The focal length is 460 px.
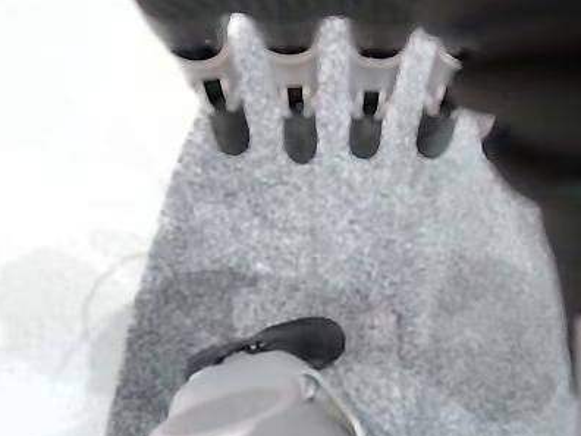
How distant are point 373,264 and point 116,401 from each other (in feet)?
1.229

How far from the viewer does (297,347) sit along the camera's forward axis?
1.849ft

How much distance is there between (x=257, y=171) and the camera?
660 mm

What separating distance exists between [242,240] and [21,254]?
0.273 metres

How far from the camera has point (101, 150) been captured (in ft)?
2.132

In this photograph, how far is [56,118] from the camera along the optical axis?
65.5cm

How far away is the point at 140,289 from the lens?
0.612 metres

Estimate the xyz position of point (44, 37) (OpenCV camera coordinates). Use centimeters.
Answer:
(-32.5, -23.9, 67.9)

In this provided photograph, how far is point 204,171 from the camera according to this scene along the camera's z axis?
0.655 meters

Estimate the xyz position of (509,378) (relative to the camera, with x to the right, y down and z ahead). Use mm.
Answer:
(307, 223, 603)

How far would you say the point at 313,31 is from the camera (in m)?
0.092

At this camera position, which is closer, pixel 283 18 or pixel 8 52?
pixel 283 18

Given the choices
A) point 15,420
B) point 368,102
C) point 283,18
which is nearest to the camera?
point 283,18

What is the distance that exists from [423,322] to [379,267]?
0.320 feet

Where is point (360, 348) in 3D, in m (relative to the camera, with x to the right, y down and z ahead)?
(0.095, 0.177, 0.605)

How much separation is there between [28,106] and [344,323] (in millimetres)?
504

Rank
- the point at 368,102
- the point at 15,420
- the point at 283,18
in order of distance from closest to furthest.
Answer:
the point at 283,18 < the point at 368,102 < the point at 15,420

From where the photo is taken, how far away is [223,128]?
161 mm

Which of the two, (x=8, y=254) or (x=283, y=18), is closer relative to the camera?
(x=283, y=18)

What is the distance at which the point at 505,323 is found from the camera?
62.3 cm

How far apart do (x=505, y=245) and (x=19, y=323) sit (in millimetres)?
659

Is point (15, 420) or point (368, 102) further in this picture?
point (15, 420)

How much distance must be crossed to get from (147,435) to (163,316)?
0.483 feet
